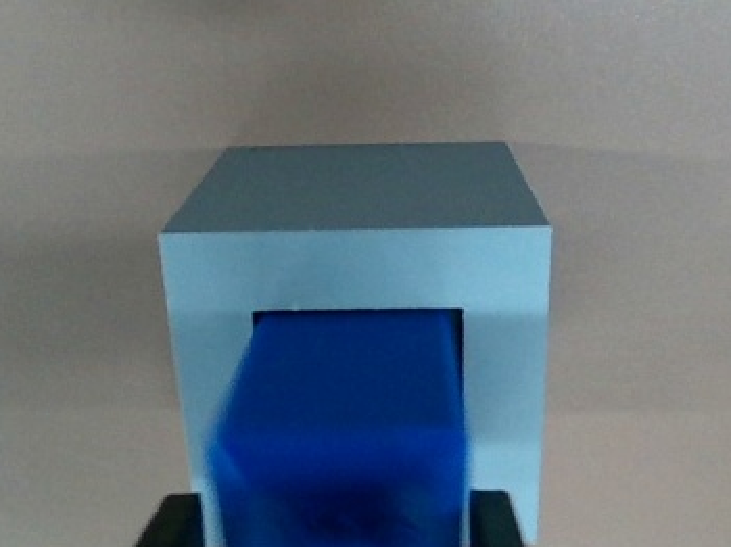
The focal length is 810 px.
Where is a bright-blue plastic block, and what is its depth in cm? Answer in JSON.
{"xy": [339, 445], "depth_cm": 13.9}
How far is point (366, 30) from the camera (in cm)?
24.8
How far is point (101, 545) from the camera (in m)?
0.311
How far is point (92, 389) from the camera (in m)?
0.289
